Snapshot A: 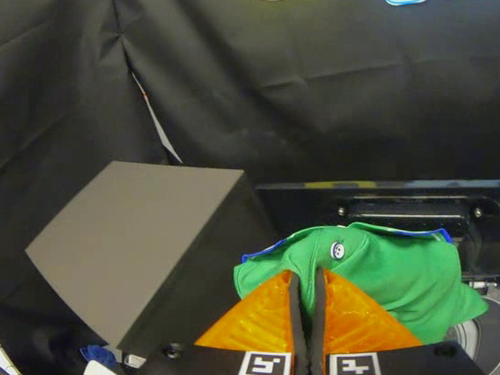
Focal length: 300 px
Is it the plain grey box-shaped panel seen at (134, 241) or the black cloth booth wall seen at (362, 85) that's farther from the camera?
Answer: The black cloth booth wall, it's more distant.
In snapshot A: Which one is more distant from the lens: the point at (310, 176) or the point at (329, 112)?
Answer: Probably the point at (310, 176).
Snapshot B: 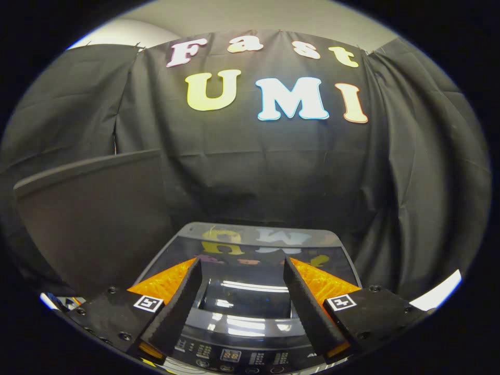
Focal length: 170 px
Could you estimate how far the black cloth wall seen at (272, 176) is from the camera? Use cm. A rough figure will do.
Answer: Roughly 84 centimeters from the viewpoint.
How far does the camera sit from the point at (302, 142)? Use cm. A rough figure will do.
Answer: It's 80 centimeters away.
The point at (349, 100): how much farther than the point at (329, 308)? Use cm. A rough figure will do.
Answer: The gap is 64 centimeters.
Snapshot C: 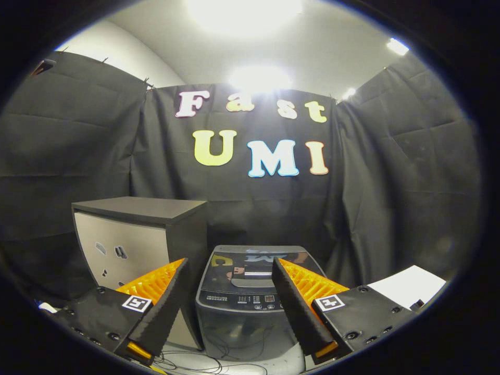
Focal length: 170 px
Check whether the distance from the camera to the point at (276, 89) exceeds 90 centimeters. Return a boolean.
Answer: True
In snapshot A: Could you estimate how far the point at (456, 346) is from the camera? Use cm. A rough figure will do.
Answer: 6 centimeters, roughly.
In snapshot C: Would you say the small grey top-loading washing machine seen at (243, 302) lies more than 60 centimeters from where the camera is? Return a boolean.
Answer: False
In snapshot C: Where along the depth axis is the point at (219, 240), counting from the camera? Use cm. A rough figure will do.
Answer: The camera is 109 centimeters from the point at (219, 240).
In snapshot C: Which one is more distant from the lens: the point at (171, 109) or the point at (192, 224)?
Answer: Probably the point at (171, 109).
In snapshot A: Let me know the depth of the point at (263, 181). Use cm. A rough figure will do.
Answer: It's about 115 centimeters away.
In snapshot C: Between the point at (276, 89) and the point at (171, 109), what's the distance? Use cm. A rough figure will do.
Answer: Roughly 92 centimeters in a straight line.
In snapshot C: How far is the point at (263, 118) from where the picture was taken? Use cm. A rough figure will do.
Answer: Estimated at 123 centimeters.
